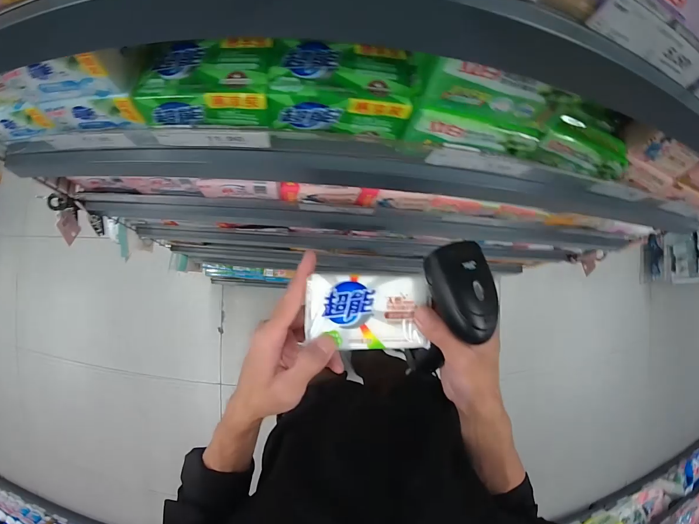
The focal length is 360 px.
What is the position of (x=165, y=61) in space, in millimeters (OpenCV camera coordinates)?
(-141, -157, 223)

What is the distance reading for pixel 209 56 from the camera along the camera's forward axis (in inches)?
8.95

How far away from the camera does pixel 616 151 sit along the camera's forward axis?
0.27 metres

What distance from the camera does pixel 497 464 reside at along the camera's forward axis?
341mm

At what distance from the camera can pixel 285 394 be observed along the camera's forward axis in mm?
286

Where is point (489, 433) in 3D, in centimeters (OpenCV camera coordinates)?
(15.2, 18.2, 33.2)

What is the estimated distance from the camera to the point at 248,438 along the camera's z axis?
33.1 cm

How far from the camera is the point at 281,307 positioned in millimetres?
310

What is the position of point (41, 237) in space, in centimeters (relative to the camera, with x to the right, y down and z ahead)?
(-161.6, -10.9, 138.3)

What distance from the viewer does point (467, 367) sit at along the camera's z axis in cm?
30.7

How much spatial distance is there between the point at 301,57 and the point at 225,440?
0.36 metres

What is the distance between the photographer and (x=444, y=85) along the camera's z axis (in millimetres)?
217

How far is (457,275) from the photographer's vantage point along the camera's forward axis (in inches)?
11.89

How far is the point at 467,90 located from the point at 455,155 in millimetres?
79
